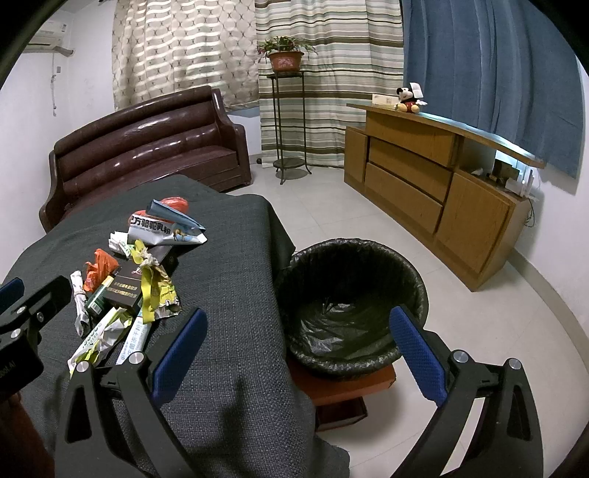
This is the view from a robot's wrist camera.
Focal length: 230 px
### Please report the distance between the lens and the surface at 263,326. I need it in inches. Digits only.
6.7

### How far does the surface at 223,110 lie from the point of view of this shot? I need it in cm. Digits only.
179.4

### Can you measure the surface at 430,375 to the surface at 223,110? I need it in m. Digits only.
2.331

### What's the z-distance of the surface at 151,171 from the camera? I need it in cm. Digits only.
146.5

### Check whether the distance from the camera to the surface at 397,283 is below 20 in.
Yes

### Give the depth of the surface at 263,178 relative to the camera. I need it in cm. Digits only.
199.1

